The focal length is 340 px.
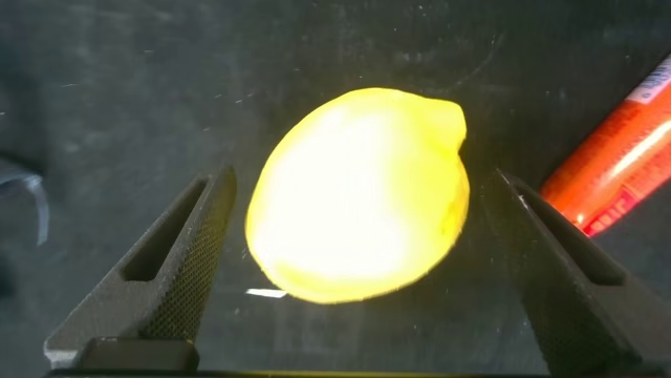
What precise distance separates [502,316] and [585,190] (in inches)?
3.49

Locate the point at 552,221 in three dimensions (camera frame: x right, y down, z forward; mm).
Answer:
(63, 8, 97)

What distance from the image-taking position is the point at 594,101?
0.431 feet

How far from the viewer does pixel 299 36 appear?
0.396 ft

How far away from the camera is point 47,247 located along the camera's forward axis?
16.9cm

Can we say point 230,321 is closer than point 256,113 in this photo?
No

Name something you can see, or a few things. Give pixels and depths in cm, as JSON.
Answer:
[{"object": "yellow lemon", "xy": [361, 194], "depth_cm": 9.6}, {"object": "orange-red tube", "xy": [624, 152], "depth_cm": 12.3}]

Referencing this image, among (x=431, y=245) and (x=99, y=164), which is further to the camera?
(x=99, y=164)

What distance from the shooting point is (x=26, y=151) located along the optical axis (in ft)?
0.472

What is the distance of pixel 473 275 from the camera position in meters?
0.172

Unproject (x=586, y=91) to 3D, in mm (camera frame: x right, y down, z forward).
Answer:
(97, -39, 129)

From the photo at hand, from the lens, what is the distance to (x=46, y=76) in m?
0.129

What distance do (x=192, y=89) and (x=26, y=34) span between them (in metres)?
0.060

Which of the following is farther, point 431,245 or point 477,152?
point 477,152

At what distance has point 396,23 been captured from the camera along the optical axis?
118 mm

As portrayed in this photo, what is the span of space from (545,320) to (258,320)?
0.480ft

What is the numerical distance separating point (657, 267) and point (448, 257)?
0.103 meters

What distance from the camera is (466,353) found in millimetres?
201
